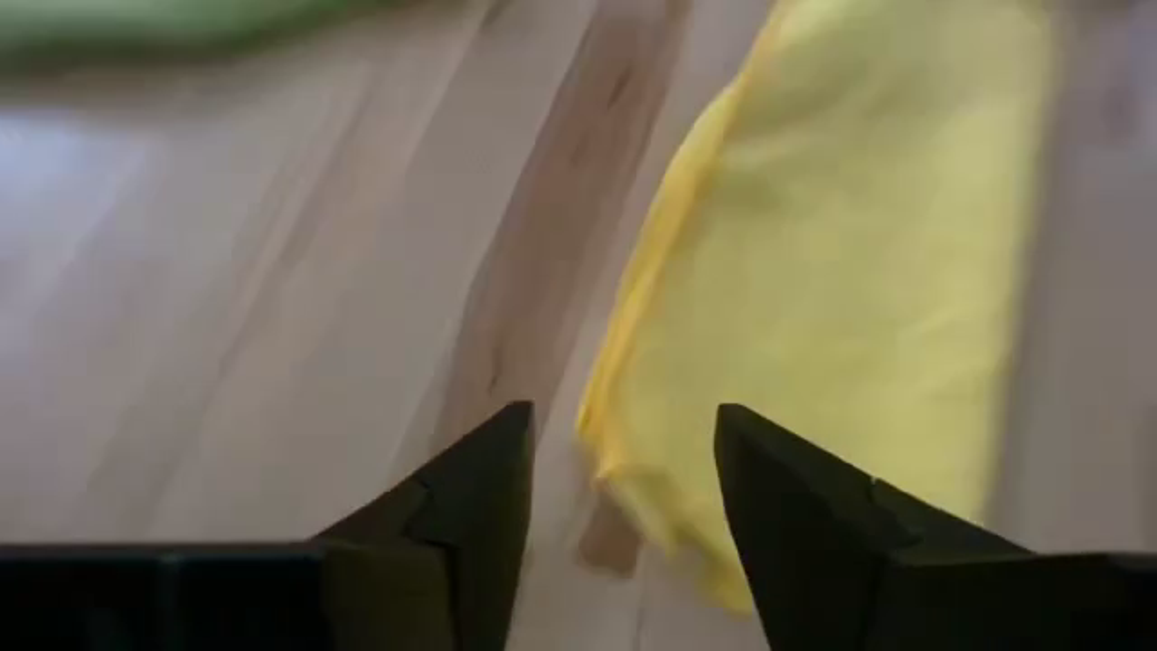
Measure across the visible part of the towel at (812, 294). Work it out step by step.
Physical size ≈ 16.6 cm
Opposite edges: (627, 265), (1016, 326)
Apparent size = √((1016 - 627)² + (326 - 265)²) = 394 px
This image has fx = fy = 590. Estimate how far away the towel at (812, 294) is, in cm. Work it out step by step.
Depth = focal length · physical size / apparent size = 590 · 16.6 / 394 = 24.9 cm
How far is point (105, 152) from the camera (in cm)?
22.1
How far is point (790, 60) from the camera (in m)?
0.27
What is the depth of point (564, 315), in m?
0.22
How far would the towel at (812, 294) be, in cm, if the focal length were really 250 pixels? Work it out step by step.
Depth = focal length · physical size / apparent size = 250 · 16.6 / 394 = 10.5 cm
